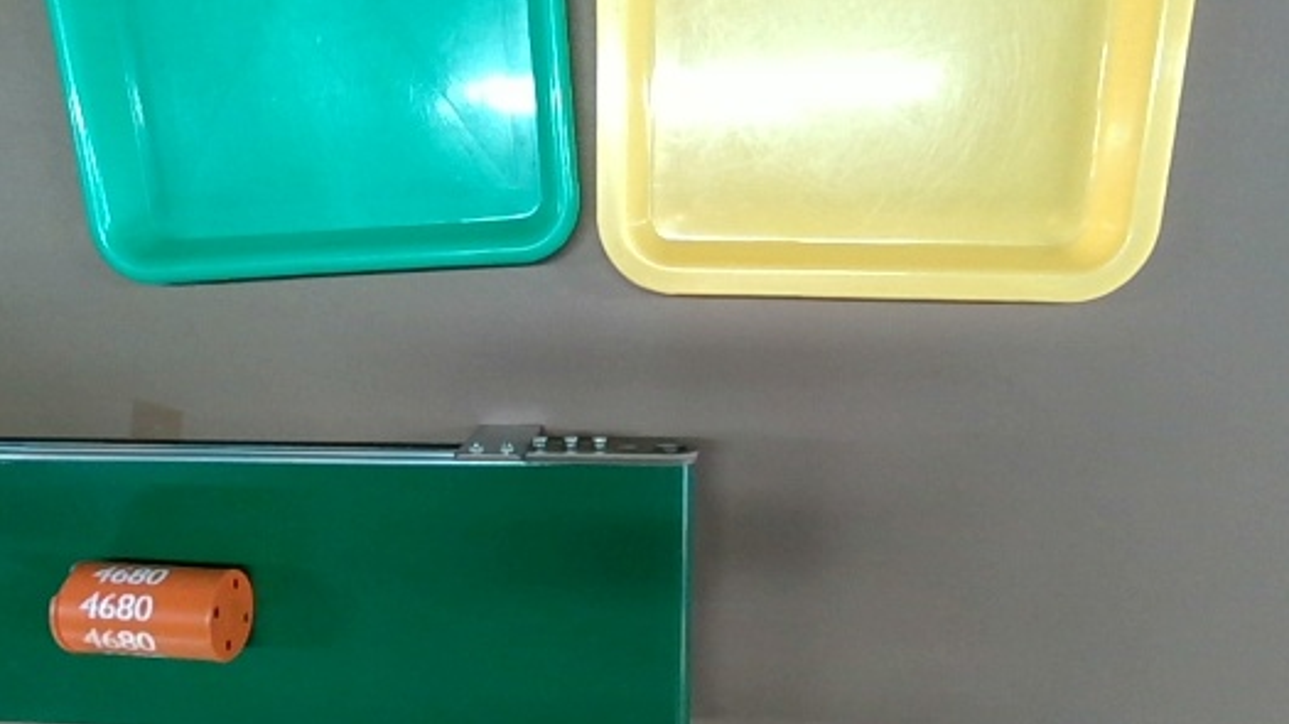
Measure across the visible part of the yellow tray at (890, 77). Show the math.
True size ≈ 26.4 cm
Edge pixels: (600, 82), (1179, 82)
Size in pixels = 1179 − 600 = 579 px
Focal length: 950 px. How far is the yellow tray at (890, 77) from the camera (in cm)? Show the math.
Depth = focal length × true size / size in pixels = 950 × 26.4 / 579 = 43.3 cm
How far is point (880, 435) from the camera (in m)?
0.50
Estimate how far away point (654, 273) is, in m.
0.47
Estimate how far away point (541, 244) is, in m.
0.47
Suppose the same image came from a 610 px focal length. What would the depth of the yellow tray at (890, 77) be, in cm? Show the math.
Depth = focal length × true size / size in pixels = 610 × 26.4 / 579 = 27.8 cm
